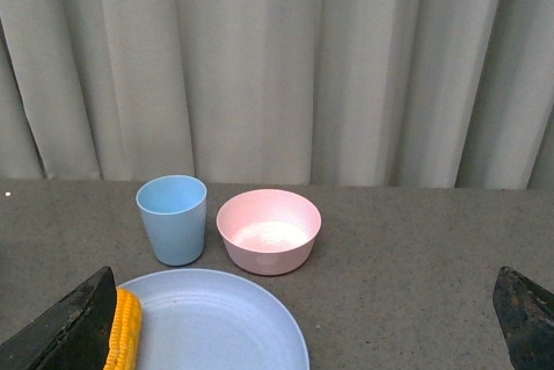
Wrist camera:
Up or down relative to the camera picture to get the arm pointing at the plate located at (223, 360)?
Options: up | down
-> down
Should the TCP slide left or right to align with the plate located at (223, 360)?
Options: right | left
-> left
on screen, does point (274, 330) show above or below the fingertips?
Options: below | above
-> below
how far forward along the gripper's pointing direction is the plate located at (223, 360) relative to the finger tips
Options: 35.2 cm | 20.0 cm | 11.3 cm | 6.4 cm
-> 20.0 cm
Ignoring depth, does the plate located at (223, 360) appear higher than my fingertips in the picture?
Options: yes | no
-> no
